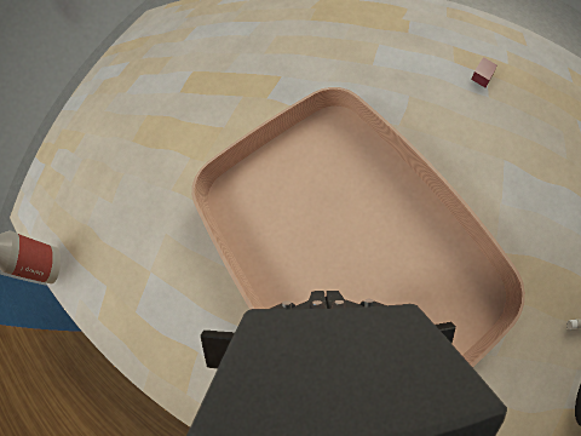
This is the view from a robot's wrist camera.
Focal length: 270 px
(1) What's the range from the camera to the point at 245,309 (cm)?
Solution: 20.4
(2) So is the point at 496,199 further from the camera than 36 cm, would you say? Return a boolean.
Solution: False
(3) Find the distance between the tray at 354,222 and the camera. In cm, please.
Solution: 20.4
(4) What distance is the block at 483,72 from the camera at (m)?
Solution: 0.211
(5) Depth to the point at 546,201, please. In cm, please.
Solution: 16.8
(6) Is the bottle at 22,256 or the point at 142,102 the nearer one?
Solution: bottle at 22,256
